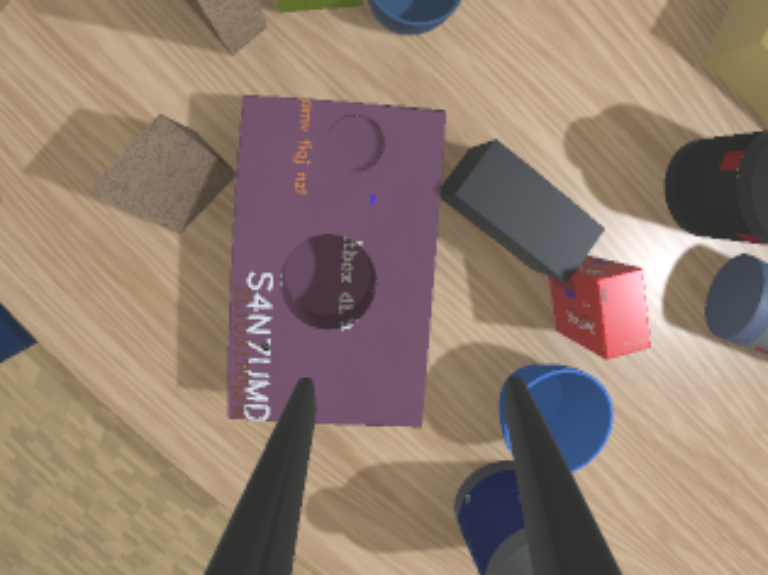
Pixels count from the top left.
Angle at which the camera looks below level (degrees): 80°
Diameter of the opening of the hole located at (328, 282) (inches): 1.9 inches
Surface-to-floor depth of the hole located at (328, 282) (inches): 1.6 inches
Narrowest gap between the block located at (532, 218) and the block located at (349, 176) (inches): 0.2 inches
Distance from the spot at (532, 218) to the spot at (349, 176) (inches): 3.6 inches
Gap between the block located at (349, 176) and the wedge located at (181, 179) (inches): 0.2 inches
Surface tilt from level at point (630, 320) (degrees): 0°
